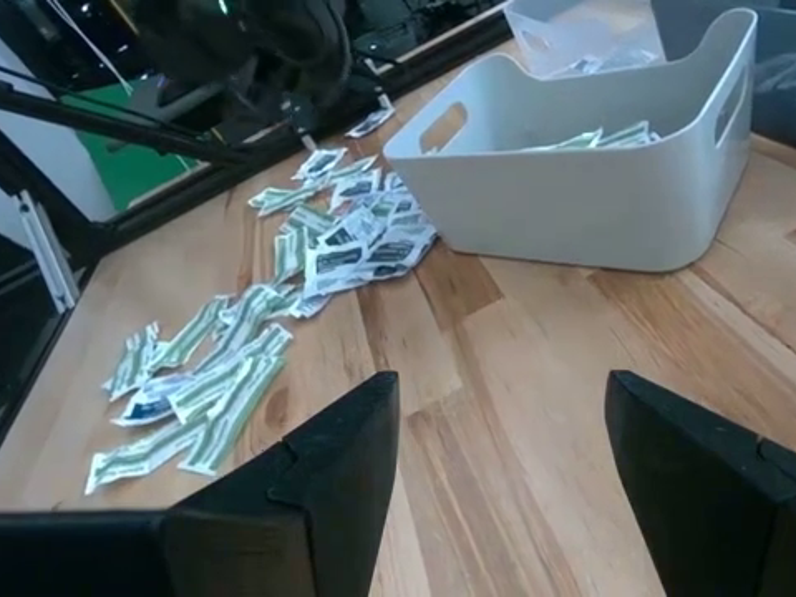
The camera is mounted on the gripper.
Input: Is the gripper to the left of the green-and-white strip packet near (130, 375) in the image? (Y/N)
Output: N
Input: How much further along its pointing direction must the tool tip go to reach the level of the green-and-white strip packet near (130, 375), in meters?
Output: 0.279
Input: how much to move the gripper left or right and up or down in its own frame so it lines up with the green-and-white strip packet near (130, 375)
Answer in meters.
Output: 0.273 left, then 0.151 down
